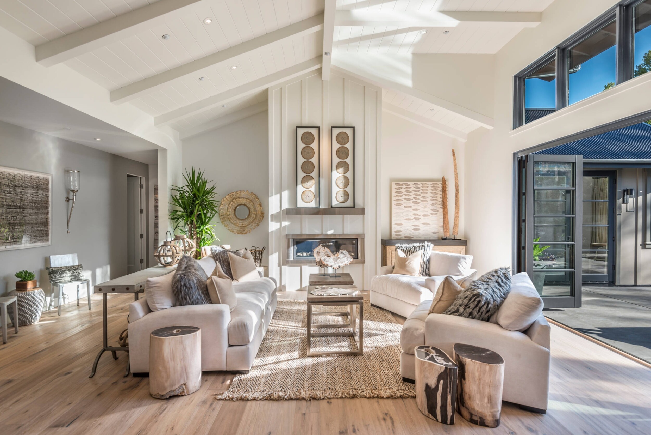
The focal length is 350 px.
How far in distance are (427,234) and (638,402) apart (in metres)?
4.10

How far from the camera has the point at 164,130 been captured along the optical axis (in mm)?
5656

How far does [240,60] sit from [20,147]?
2.93 meters

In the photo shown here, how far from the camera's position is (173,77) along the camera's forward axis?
4133 millimetres

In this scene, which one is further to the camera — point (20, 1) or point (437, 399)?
point (20, 1)

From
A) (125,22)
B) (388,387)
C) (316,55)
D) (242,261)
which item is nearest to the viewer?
(388,387)

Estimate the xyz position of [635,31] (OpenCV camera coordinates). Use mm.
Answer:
(2675, -1603, 3043)

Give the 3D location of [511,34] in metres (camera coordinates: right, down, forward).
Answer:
(2.51, -2.46, 4.75)

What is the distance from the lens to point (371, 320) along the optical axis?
4.19m

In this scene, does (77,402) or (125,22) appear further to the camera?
(125,22)

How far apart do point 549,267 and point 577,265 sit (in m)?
0.34

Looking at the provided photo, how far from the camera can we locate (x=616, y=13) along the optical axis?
3156 millimetres

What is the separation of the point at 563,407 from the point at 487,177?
12.2ft

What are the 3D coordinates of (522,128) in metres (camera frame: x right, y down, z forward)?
(2.48, -1.12, 4.44)

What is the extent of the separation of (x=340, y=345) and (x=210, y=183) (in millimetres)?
4222

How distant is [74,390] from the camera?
2537 mm

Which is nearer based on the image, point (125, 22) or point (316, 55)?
point (125, 22)

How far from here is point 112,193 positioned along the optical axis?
6305 mm

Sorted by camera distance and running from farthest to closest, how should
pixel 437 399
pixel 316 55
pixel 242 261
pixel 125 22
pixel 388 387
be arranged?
pixel 316 55 → pixel 242 261 → pixel 125 22 → pixel 388 387 → pixel 437 399

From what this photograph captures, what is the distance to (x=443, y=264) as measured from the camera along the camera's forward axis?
4.62 m

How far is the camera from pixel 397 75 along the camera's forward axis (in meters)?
5.35

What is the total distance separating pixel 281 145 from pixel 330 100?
1.11 m

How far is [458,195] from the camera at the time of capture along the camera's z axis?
620 centimetres
